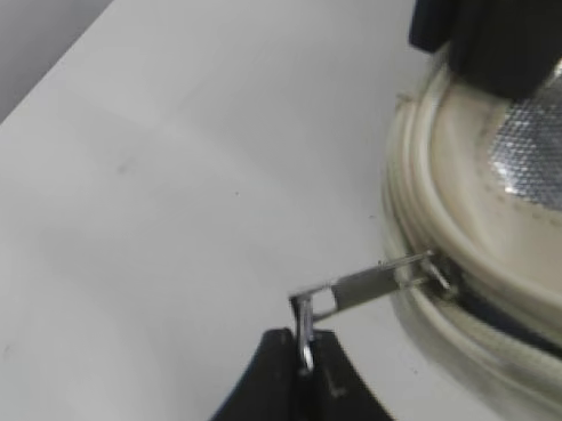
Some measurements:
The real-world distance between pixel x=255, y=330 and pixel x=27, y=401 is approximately 11.8 cm.
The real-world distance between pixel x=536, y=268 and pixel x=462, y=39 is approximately 4.4 cm.
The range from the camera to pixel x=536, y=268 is 10.0 cm.
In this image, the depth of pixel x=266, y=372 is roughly 9.6 cm.
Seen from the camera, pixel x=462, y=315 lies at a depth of 11.5 cm.
